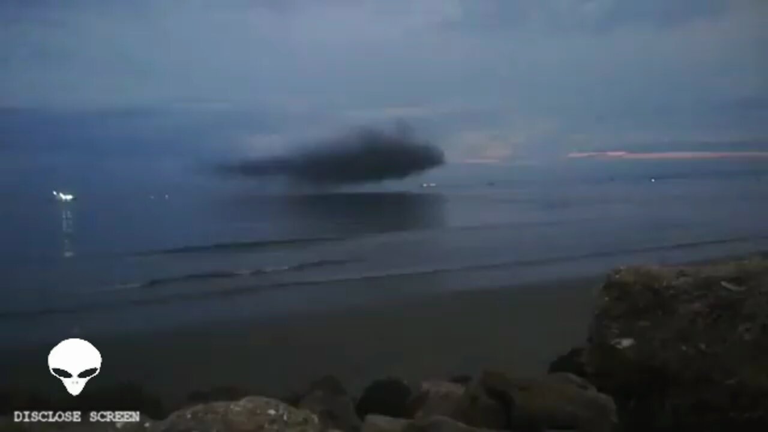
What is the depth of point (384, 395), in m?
2.492
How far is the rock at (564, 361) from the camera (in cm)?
258.6
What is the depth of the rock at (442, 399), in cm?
249.4
